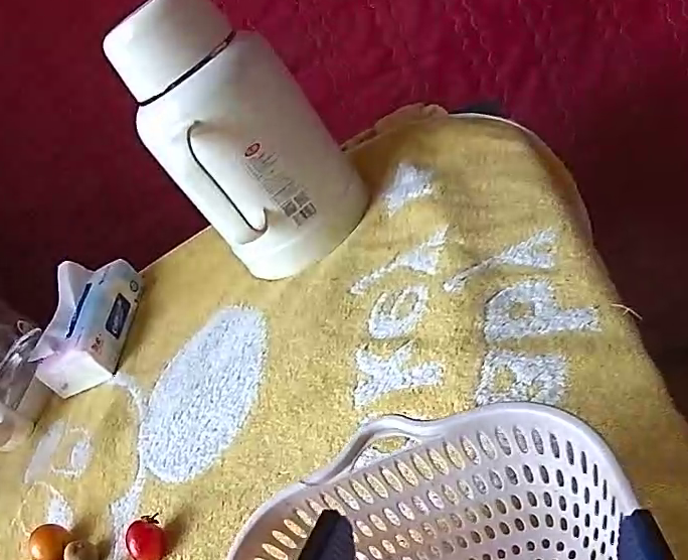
> How far away does the basket seen at (593, 461) sit from the point where this was shot, in m? Tell me briefly.
Maybe 0.186 m.
> How far away does the surface at (242, 553) sit from the point where this was shot, in m? Tell me briefly.
Maybe 0.240 m.
> How far away does the surface at (144, 416) sit from the point where this was shot, in m? Tell me briefly.
Maybe 0.493 m.
> How far away does the surface at (239, 558) sit from the point where this was shot, in m? Tell me briefly.
Maybe 0.238 m.
> How far away does the surface at (355, 109) sit from the point where this was shot, in m? Tell me briefly.
Maybe 0.955 m.
